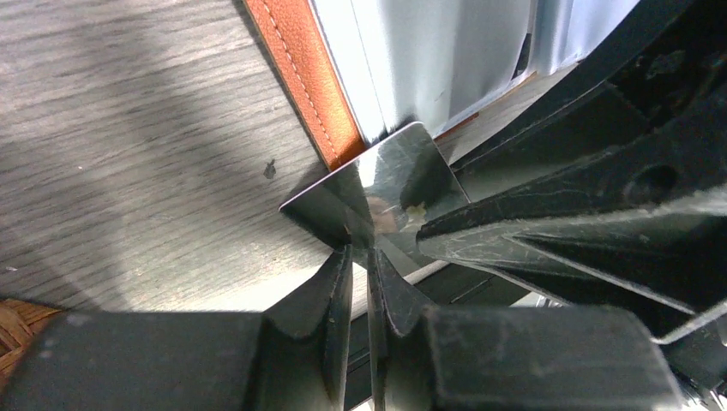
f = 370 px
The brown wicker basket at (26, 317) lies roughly 10.0 cm from the fingertips.
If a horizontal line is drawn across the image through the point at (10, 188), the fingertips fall below it.
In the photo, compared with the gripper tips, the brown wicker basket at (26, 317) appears lower.
